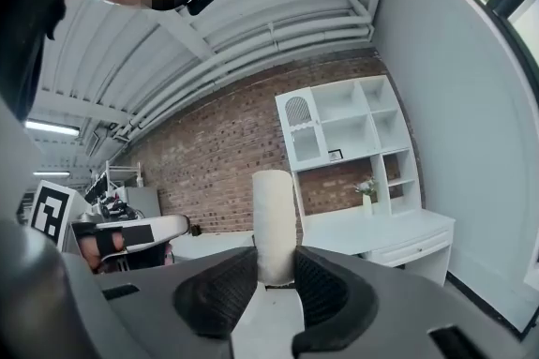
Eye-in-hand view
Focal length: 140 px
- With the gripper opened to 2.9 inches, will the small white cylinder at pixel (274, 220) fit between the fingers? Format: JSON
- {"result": true}
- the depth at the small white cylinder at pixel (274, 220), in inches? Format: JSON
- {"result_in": 4.1}
